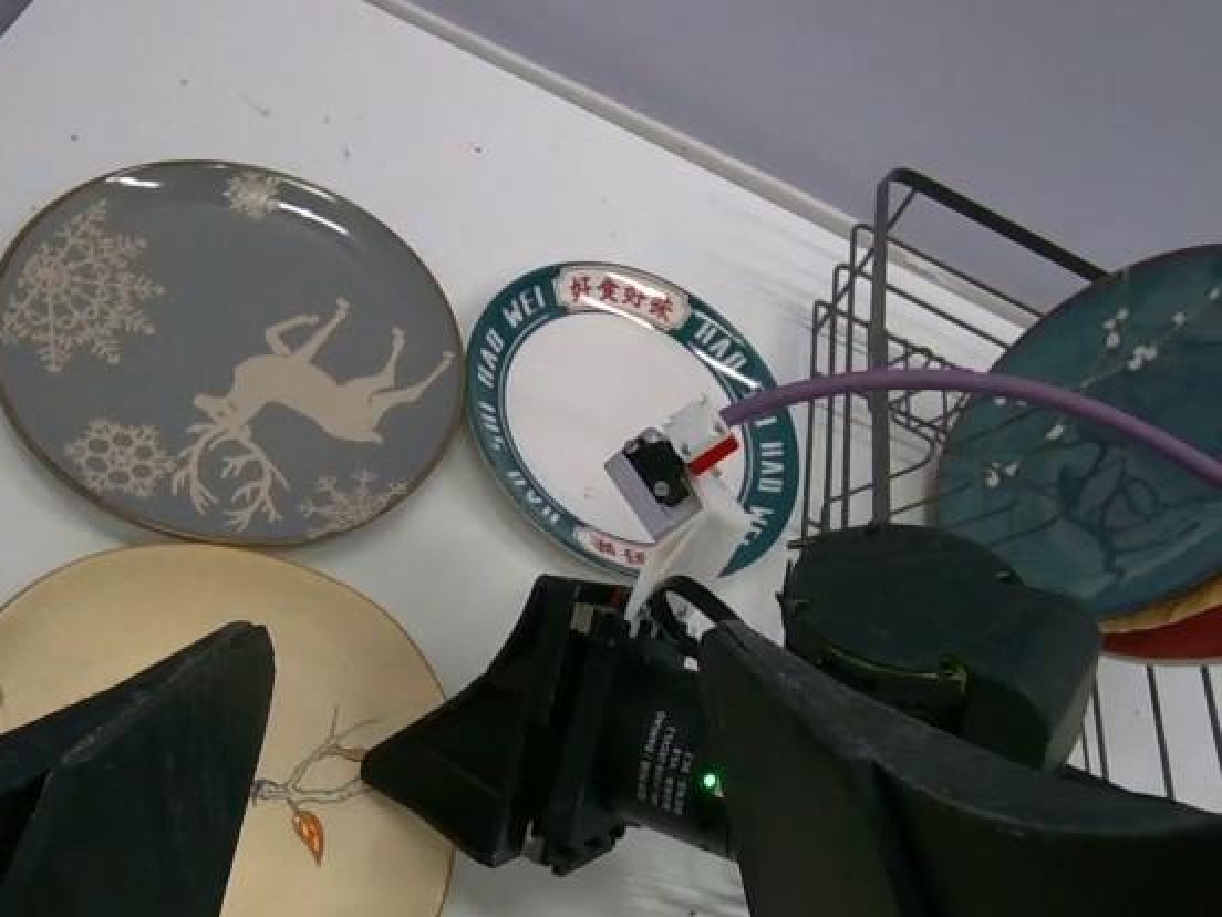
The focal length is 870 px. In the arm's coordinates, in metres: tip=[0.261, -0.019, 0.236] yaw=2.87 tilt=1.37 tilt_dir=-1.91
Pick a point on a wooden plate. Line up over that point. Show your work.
Wooden plate: pixel (339, 880)
Where the gripper would land: (316, 832)
Gap right in the picture: about 0.011 m
Gap up in the picture: about -0.018 m
Picture right, in the arm's axes = (cos(yaw), sin(yaw)) = (cos(2.87), sin(2.87)) = (-0.963, 0.268)
Picture up, in the arm's axes = (-sin(yaw), cos(yaw)) = (-0.268, -0.963)
Move = gap right * picture right + gap up * picture up = 0.011 * (-0.963, 0.268) + (-0.018) * (-0.268, -0.963) = (-0.006, 0.020) m
New position = tip + move = (0.261, -0.019) + (-0.006, 0.020) = (0.255, 0.001) m
Length of the move = sqrt((-0.006)^2 + 0.020^2) = 0.021 m
Lined up to begin with (within 0.02 m)? 0.021 >= 0.02, so no
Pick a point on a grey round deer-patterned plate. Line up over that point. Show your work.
Grey round deer-patterned plate: pixel (226, 353)
Where the gripper would land: (316, 832)
Gap right in the picture: about -0.065 m
Gap up in the picture: about 0.214 m
Picture right, in the arm's axes = (cos(yaw), sin(yaw)) = (cos(2.87), sin(2.87)) = (-0.963, 0.268)
Picture up, in the arm's axes = (-sin(yaw), cos(yaw)) = (-0.268, -0.963)
Move = gap right * picture right + gap up * picture up = -0.065 * (-0.963, 0.268) + 0.214 * (-0.268, -0.963) = (0.005, -0.224) m
New position = tip + move = (0.261, -0.019) + (0.005, -0.224) = (0.266, -0.243) m
Length of the move = sqrt(0.005^2 + (-0.224)^2) = 0.224 m
Lined up to begin with (within 0.02 m)? 0.224 >= 0.02, so no
